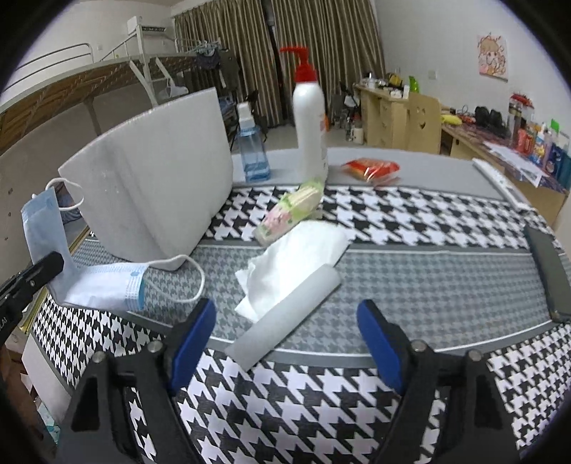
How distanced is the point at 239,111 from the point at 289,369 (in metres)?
0.32

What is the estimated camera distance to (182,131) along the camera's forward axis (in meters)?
0.19

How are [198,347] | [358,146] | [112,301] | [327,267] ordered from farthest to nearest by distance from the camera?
[358,146], [327,267], [112,301], [198,347]

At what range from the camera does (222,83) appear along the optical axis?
2586 millimetres

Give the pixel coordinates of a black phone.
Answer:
(546,271)

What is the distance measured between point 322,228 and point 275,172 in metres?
0.19

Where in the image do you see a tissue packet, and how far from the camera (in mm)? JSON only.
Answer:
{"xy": [292, 210], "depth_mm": 217}

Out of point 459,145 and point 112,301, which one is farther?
point 459,145

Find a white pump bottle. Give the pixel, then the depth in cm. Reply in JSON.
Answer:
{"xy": [310, 121], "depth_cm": 23.7}

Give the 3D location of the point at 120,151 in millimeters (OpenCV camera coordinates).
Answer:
(-131, -72, 124)

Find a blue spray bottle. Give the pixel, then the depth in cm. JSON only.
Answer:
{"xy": [253, 150], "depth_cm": 31.0}

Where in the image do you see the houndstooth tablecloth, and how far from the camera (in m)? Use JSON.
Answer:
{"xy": [410, 221], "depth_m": 0.231}

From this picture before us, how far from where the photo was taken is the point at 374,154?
0.38 m

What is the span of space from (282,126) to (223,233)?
3.75 meters

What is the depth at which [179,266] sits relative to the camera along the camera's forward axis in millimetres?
221

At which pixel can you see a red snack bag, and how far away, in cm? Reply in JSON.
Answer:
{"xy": [371, 167], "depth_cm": 28.8}

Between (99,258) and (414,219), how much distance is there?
1.515ft

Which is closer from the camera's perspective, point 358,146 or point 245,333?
point 245,333

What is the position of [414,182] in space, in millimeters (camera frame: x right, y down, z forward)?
(201, -96, 292)

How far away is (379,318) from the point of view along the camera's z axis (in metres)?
0.09

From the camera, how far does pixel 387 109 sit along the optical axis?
1381 mm

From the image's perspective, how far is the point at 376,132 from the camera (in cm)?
217.8

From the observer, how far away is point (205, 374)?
0.449ft
